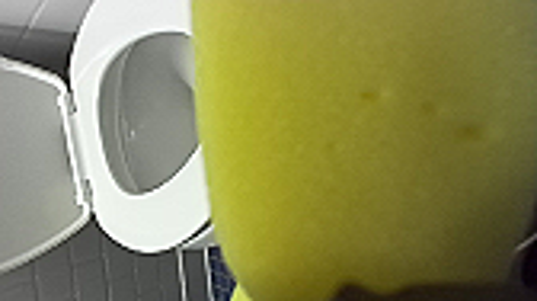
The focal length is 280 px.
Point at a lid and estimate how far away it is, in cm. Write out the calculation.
Position in the image: (43, 206)
Endpoints: (44, 72), (44, 251)
Size in the image = 251 - 72 = 179 px
True size ≈ 32.3 cm
Distance = focal length × true size / size in the image = 280 × 32.3 / 179 = 50.5 cm
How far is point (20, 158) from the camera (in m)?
0.49
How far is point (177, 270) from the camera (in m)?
1.00
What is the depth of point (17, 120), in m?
0.49
